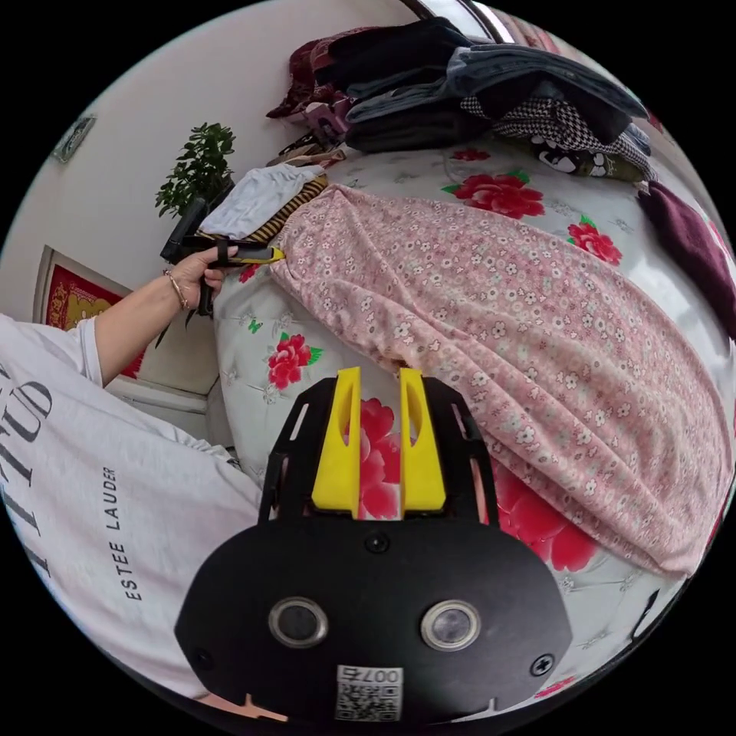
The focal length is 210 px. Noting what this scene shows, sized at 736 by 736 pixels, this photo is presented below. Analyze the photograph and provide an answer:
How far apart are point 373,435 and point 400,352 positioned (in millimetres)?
83

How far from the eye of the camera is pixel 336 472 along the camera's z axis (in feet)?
0.223

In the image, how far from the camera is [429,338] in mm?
178

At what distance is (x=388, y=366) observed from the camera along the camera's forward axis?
0.665 feet

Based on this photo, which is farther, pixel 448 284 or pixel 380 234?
pixel 380 234

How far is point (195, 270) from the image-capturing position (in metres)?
0.246

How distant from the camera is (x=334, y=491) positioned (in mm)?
63

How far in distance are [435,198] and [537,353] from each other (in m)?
0.289

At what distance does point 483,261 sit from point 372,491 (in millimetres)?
273

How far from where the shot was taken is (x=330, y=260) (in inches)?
12.06

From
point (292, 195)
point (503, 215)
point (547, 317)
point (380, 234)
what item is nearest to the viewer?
point (547, 317)

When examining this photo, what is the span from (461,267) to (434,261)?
1.42 inches

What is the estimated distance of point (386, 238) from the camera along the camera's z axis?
28.0 centimetres

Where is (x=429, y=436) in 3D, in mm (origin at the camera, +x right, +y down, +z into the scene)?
(23, 23, 79)

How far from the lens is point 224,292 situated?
45.7 cm

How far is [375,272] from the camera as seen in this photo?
266 millimetres

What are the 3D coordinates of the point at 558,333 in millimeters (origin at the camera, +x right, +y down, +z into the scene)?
(179, -40, 154)

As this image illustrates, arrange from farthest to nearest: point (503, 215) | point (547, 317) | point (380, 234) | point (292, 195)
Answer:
point (292, 195) → point (380, 234) → point (503, 215) → point (547, 317)

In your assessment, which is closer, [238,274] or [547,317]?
[547,317]

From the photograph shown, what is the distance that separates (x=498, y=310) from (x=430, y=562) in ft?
0.711

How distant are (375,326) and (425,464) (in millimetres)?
160

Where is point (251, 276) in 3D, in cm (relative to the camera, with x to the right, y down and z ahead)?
(-26.8, -22.5, 41.6)

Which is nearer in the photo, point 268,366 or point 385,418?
point 385,418
